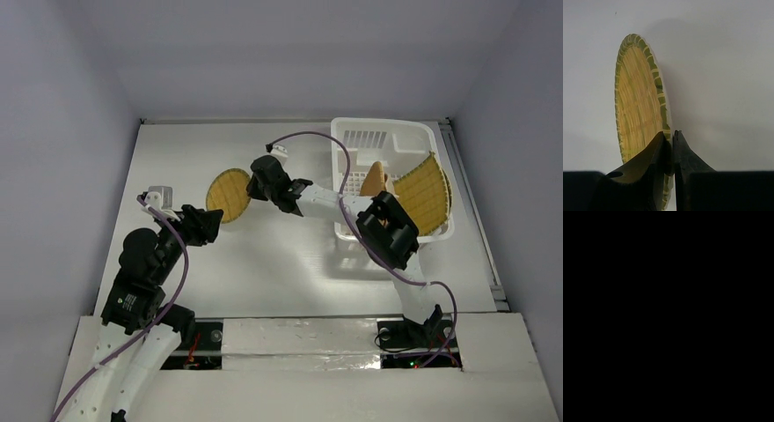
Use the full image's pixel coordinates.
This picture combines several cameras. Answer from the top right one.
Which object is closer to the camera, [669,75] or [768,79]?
[768,79]

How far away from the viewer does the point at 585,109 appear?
32.6 centimetres

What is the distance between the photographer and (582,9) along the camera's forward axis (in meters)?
0.335

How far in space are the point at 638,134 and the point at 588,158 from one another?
6.23 inches

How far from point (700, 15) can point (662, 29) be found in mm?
51

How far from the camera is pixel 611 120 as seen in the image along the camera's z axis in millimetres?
293

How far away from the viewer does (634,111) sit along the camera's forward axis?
0.681ft

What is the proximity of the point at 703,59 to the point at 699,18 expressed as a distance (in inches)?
1.80

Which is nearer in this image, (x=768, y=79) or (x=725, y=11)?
(x=768, y=79)

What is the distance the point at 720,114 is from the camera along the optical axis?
0.204 meters

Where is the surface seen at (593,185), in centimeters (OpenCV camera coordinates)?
(-1.5, 1.6, 4.0)

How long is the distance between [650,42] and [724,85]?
11.1cm

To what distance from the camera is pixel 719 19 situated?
0.208m

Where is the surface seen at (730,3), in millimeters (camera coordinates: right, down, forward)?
(62, -103, 202)

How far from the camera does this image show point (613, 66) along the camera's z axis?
0.957ft

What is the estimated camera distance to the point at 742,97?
19.3 cm

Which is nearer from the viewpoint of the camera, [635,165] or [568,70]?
[635,165]
